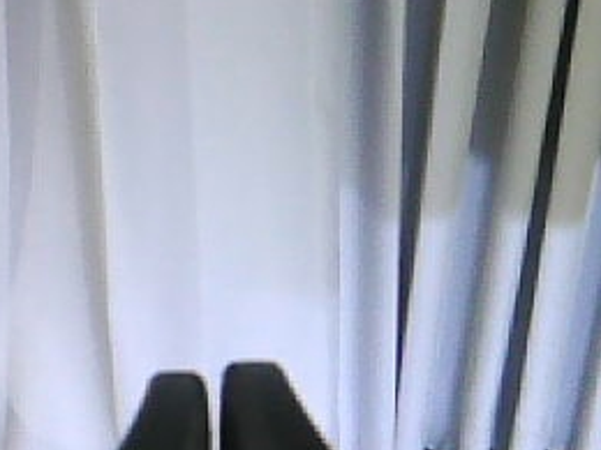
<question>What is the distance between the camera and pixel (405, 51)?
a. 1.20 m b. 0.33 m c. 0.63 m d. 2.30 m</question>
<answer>a</answer>
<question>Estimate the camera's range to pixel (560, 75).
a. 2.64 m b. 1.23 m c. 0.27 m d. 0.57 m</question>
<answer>b</answer>
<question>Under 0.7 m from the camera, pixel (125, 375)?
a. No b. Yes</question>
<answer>a</answer>
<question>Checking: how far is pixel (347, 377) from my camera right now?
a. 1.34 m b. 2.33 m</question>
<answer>a</answer>
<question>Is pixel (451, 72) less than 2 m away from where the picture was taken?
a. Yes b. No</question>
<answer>a</answer>
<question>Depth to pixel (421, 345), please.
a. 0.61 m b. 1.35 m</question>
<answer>b</answer>
